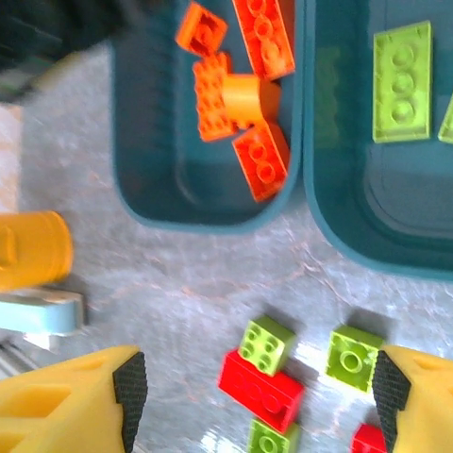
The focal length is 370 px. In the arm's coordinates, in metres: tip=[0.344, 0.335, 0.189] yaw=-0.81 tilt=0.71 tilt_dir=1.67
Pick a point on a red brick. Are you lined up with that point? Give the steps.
Red brick: at (260, 390)
Going straight down, the gripper lands at: (408, 271)
Offset right in the image ~ -0.099 m
Offset up in the image ~ -0.097 m
Image right, in the arm's axes = (cos(yaw), sin(yaw)) = (cos(-0.81), sin(-0.81)) = (0.689, -0.724)
Image up, in the arm's axes = (-sin(yaw), cos(yaw)) = (0.724, 0.689)
Move = offset right * image right + offset up * image up = -0.099 * (0.689, -0.724) + (-0.097) * (0.724, 0.689) = (-0.138, 0.005) m
Target = tip + move = (0.344, 0.335) + (-0.138, 0.005) = (0.206, 0.340) m
Length of the move = sqrt((-0.138)**2 + 0.005**2) = 0.138 m
Lined up (within 0.02 m)? 0.138 >= 0.02, so no
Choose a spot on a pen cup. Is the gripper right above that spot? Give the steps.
Pen cup: at (8, 252)
Going straight down, the gripper lands at: (408, 271)
Offset right in the image ~ -0.377 m
Offset up in the image ~ -0.006 m (measured parallel to the ground, though from here the point appears above the landing spot)
Image right, in the arm's axes = (cos(yaw), sin(yaw)) = (cos(-0.81), sin(-0.81)) = (0.689, -0.724)
Image up, in the arm's axes = (-sin(yaw), cos(yaw)) = (0.724, 0.689)
Move = offset right * image right + offset up * image up = -0.377 * (0.689, -0.724) + (-0.006) * (0.724, 0.689) = (-0.264, 0.269) m
Target = tip + move = (0.344, 0.335) + (-0.264, 0.269) = (0.080, 0.604) m
Length of the move = sqrt((-0.264)**2 + 0.269**2) = 0.377 m
Lined up (within 0.02 m)? 0.377 >= 0.02, so no
